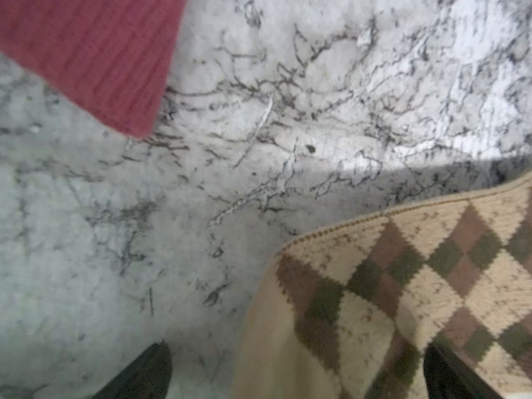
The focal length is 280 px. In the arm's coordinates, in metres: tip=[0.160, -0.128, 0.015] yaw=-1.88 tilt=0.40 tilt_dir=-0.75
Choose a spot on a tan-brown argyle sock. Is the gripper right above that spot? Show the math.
Tan-brown argyle sock: pixel (528, 272)
Going straight down, the gripper lands at: (288, 341)
Gap right in the picture ≈ 0.091 m
Gap up in the picture ≈ 0.024 m
Picture right, in the arm's axes = (cos(yaw), sin(yaw)) = (cos(-1.88), sin(-1.88)) = (-0.304, -0.953)
Picture up, in the arm's axes = (-sin(yaw), cos(yaw)) = (0.953, -0.304)
Move = gap right × picture right + gap up × picture up = 0.091 × (-0.304, -0.953) + 0.024 × (0.953, -0.304) = (-0.005, -0.094) m
Target = tip + move = (0.160, -0.128) + (-0.005, -0.094) = (0.155, -0.222) m
Distance to move = √((-0.005)² + (-0.094)²) = 0.094 m
Lined up (within 0.02 m)? 0.094 ≥ 0.02, so no
